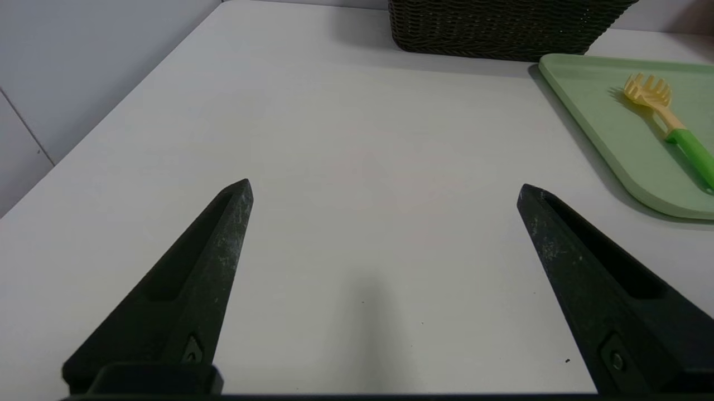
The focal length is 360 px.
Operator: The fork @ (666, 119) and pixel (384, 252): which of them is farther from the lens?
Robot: The fork @ (666, 119) is further away.
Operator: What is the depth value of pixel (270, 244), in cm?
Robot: Somewhere near 22.0 cm.
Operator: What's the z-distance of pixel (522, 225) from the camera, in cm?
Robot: Roughly 24.2 cm.
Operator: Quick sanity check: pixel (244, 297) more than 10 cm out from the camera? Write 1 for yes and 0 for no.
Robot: 1
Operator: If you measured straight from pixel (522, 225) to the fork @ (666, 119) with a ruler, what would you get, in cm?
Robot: Around 21.4 cm, point to point.
